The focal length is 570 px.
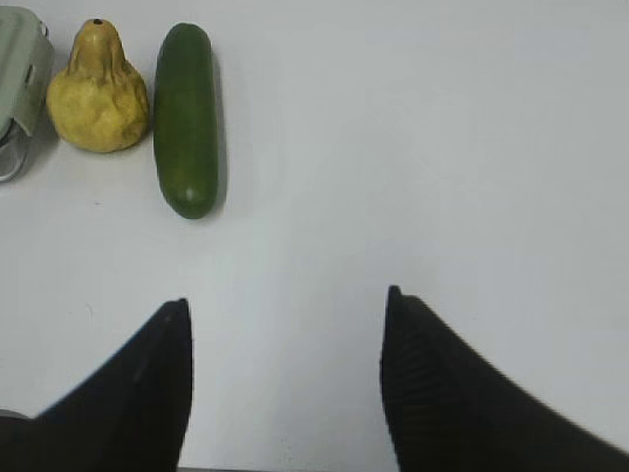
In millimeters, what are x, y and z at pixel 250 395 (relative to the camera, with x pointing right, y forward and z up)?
(-37, 332, -91)

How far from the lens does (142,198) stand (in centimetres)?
40.0

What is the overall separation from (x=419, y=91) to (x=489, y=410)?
41.2 centimetres

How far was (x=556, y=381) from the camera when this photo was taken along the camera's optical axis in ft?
1.123

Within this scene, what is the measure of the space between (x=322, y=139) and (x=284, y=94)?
0.185ft

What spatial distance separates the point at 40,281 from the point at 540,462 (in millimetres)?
357

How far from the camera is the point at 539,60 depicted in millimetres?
487

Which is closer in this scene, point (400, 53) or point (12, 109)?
point (12, 109)

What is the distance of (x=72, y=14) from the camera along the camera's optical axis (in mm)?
500

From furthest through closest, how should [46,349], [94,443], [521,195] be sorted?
[521,195] → [46,349] → [94,443]

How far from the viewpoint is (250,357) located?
0.343 m

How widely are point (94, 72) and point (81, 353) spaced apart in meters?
0.179

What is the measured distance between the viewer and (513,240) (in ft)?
1.286

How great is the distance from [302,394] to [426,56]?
11.93 inches

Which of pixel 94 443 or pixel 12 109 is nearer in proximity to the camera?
pixel 94 443

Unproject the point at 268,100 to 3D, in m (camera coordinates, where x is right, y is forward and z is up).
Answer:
(-0.036, 0.454, 0.109)

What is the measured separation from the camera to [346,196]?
407 mm

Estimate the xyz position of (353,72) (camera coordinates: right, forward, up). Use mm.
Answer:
(32, 473, 136)

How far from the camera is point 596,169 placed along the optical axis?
16.78 inches

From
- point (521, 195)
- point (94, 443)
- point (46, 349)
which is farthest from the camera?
point (521, 195)

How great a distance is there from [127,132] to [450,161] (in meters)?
0.233

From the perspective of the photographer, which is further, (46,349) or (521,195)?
(521,195)

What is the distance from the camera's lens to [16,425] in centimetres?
31.6
